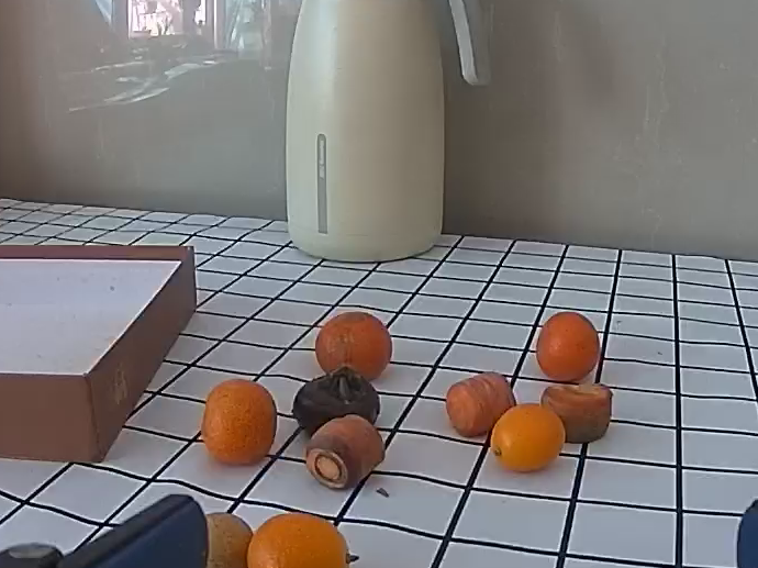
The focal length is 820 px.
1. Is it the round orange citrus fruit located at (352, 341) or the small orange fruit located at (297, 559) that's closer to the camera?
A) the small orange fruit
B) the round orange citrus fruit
A
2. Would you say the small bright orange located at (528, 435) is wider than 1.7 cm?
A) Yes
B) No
A
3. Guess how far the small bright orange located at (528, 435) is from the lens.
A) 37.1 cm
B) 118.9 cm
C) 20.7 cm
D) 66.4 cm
A
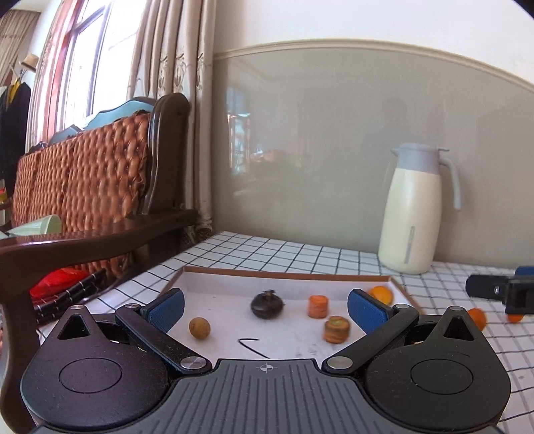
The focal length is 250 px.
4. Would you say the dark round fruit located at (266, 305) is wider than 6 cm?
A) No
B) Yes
A
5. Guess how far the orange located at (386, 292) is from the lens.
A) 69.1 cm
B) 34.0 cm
B
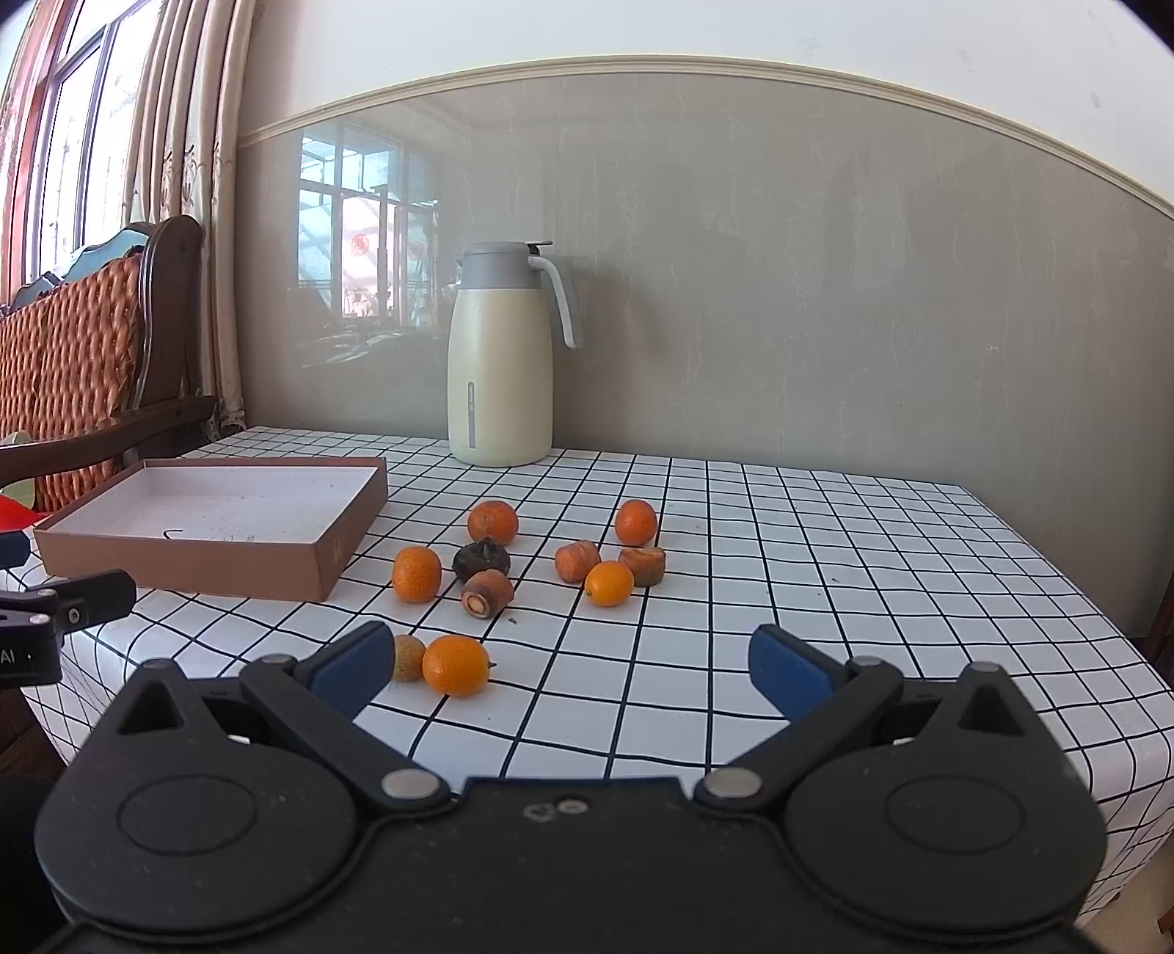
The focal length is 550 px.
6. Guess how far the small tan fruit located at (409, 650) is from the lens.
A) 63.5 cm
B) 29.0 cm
B
